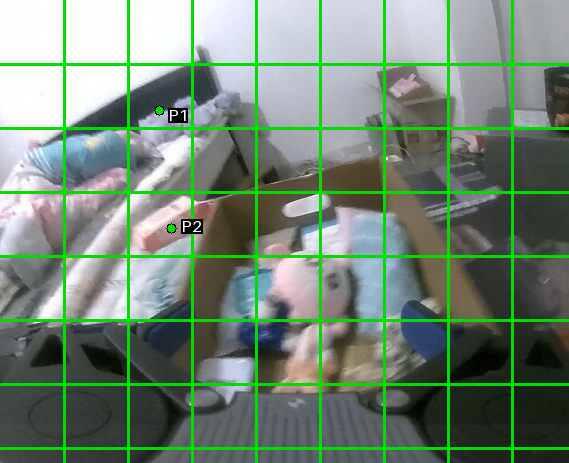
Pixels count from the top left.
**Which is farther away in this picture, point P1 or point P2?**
point P1

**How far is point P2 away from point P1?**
157.5 cm

